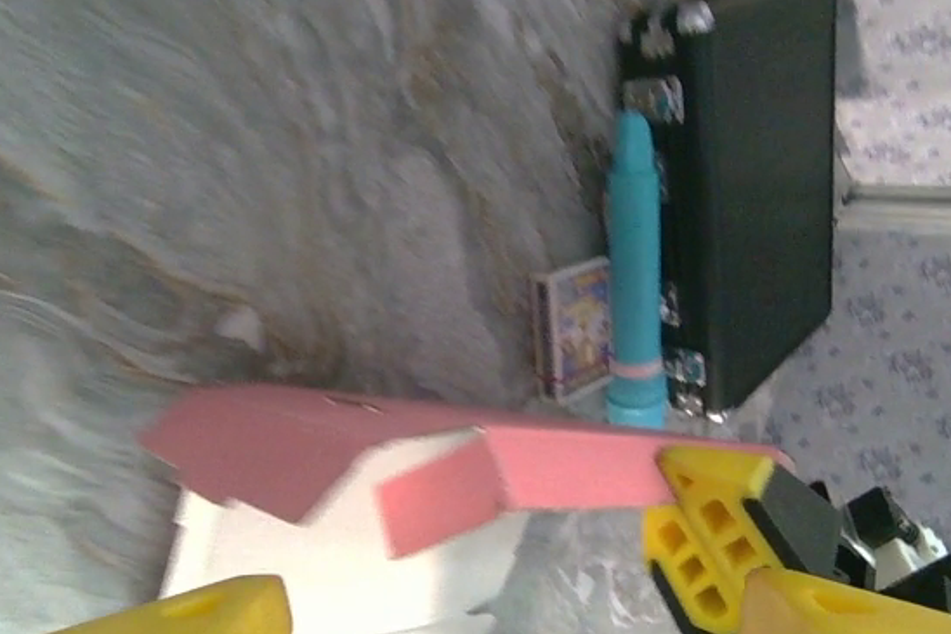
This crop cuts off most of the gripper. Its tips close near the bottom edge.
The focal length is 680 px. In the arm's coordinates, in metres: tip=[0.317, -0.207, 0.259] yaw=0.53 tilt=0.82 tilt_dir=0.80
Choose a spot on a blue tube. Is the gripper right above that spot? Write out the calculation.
Blue tube: at (639, 388)
Going straight down, the gripper lands at: (54, 337)
Error right in the image ≈ 0.336 m
Error up in the image ≈ -0.085 m
Image right, in the arm's axes = (cos(yaw), sin(yaw)) = (cos(0.53), sin(0.53)) = (0.863, 0.506)
Image up, in the arm's axes = (-sin(yaw), cos(yaw)) = (-0.506, 0.863)
Move = error right * image right + error up * image up = 0.336 * (0.863, 0.506) + (-0.085) * (-0.506, 0.863) = (0.333, 0.097) m
Target = tip + move = (0.317, -0.207) + (0.333, 0.097) = (0.650, -0.110) m
Distance to move = sqrt(0.333^2 + 0.097^2) = 0.347 m
Lined up (within 0.02 m)? 0.347 >= 0.02, so no
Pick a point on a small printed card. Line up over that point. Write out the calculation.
Small printed card: at (570, 296)
Going straight down, the gripper lands at: (54, 337)
Error right in the image ≈ 0.280 m
Error up in the image ≈ -0.015 m, after correcting for the viewing angle (in raw pixels, the point is above the landing spot)
Image right, in the arm's axes = (cos(yaw), sin(yaw)) = (cos(0.53), sin(0.53)) = (0.863, 0.506)
Image up, in the arm's axes = (-sin(yaw), cos(yaw)) = (-0.506, 0.863)
Move = error right * image right + error up * image up = 0.280 * (0.863, 0.506) + (-0.015) * (-0.506, 0.863) = (0.249, 0.129) m
Target = tip + move = (0.317, -0.207) + (0.249, 0.129) = (0.566, -0.078) m
Distance to move = sqrt(0.249^2 + 0.129^2) = 0.280 m
Already lined up (within 0.02 m)? 0.280 >= 0.02, so no
